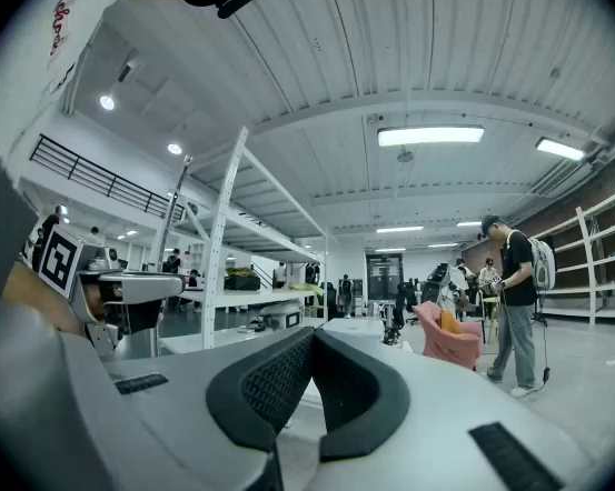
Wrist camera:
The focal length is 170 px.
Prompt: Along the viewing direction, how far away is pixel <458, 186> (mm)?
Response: Maybe 2420 mm.

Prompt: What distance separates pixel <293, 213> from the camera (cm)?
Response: Somewhere near 180.9 cm.

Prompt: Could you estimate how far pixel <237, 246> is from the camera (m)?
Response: It's 1.606 m away.

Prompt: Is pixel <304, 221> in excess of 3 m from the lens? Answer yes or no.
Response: no

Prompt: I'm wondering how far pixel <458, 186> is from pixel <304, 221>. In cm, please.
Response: My estimate is 308.8 cm.

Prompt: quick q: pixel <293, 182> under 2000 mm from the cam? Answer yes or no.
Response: no

